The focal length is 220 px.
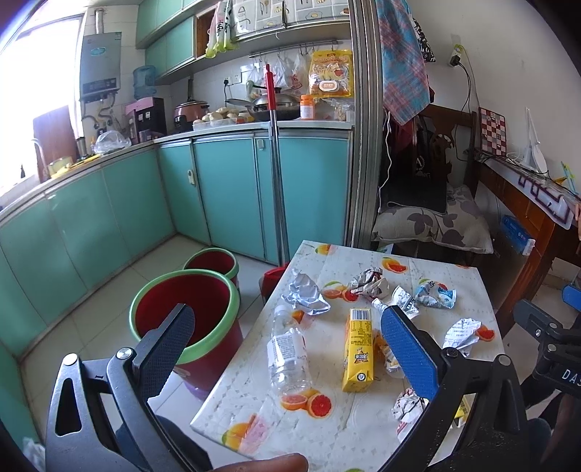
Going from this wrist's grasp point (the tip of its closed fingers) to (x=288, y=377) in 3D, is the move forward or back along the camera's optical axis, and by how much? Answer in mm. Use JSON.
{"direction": "forward", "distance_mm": 141}

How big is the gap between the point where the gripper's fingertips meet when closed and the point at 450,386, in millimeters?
101

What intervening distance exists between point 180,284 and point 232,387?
30.9 cm

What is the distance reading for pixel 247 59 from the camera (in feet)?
3.930

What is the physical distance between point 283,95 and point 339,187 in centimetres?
57.2

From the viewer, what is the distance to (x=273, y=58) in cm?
112.3

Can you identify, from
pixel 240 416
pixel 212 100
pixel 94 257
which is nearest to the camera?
pixel 240 416

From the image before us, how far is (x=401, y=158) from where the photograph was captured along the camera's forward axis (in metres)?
1.041

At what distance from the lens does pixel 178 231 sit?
5.307 ft

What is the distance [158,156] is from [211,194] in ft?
1.812

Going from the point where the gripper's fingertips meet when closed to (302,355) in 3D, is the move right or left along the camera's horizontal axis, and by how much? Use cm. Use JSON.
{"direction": "right", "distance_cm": 2.4}

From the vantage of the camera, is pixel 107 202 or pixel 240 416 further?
pixel 107 202

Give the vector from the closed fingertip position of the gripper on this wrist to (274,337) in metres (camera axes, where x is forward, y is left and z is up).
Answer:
(0.201, 0.019, -0.123)

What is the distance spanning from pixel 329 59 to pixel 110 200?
5.128 ft

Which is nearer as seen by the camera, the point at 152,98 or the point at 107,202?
the point at 107,202

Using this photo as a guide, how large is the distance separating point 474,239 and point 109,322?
68.85 inches

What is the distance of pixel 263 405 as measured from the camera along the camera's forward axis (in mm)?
268

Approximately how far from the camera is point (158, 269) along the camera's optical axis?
1.282 m

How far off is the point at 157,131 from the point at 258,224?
122.0 centimetres

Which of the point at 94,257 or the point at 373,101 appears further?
the point at 94,257

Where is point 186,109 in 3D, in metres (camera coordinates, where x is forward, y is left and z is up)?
(1.224, 0.682, 0.880)

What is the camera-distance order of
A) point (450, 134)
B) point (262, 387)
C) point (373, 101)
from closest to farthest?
point (262, 387) < point (373, 101) < point (450, 134)

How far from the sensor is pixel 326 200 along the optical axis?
0.903 m

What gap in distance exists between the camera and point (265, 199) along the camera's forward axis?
105.1 centimetres

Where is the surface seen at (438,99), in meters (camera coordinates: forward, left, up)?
(0.832, -0.832, 0.763)

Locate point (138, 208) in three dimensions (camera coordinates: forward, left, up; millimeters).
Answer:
(1283, 1013, 207)

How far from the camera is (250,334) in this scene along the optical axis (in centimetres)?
38.8
